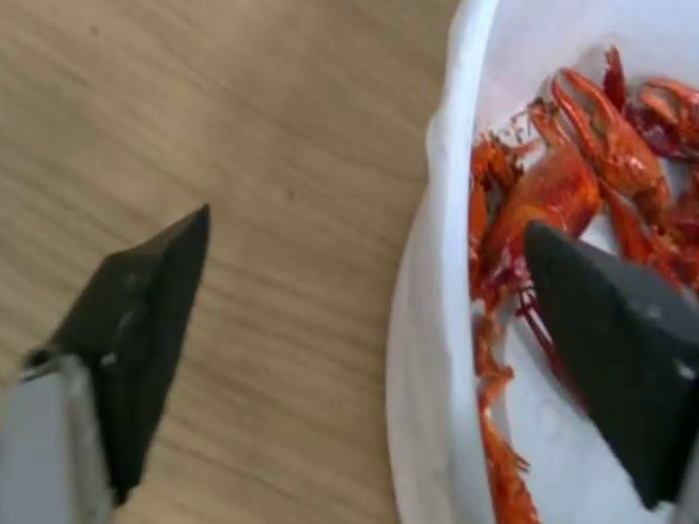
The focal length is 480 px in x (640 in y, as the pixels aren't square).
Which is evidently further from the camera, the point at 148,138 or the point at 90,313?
the point at 148,138

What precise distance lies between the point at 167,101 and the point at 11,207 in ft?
0.203

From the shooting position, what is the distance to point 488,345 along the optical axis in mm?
164

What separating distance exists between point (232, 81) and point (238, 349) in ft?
0.270

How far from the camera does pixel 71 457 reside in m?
0.068

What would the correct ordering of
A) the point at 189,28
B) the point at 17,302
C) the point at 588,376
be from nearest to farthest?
1. the point at 588,376
2. the point at 17,302
3. the point at 189,28

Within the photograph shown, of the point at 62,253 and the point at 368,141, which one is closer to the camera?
the point at 62,253

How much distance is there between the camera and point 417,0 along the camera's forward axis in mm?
219

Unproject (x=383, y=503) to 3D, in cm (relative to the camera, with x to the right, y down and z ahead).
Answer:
(1.1, 6.4, 16.9)

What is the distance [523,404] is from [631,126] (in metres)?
0.097

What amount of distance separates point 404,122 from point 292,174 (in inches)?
2.07

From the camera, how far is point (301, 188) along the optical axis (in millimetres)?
187

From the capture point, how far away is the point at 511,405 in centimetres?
18.4

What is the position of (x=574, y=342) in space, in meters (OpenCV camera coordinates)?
(0.052, 0.014, 0.113)

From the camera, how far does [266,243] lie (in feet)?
0.586

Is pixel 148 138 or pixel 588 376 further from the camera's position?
pixel 148 138

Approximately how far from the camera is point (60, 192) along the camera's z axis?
0.536ft

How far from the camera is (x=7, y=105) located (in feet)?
0.542

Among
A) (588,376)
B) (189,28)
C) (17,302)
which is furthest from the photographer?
(189,28)

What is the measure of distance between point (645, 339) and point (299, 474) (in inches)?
4.44

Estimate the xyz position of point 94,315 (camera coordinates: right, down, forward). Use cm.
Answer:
(-4.8, 0.8, 8.7)

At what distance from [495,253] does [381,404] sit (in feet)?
0.192

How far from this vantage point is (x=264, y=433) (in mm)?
164
